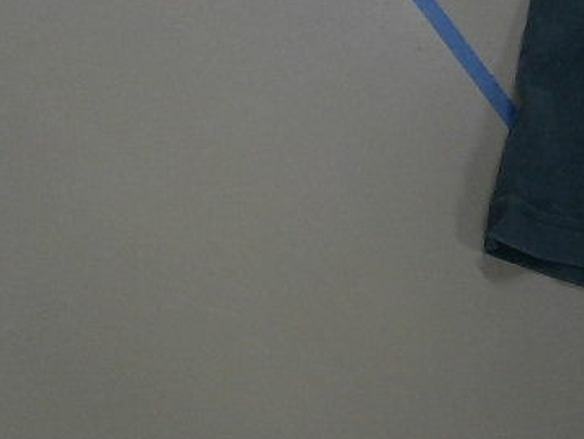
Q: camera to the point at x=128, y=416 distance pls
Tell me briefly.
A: The point at x=128, y=416 is at a depth of 13.9 in.
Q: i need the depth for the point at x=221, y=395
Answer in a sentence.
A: The estimated depth of the point at x=221, y=395 from the camera is 14.0 in.
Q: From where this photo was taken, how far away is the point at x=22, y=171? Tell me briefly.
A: The depth at the point at x=22, y=171 is 14.7 in.
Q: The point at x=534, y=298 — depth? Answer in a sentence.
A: The point at x=534, y=298 has a depth from the camera of 14.5 in.
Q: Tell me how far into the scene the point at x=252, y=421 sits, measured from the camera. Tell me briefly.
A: The depth at the point at x=252, y=421 is 13.9 in.
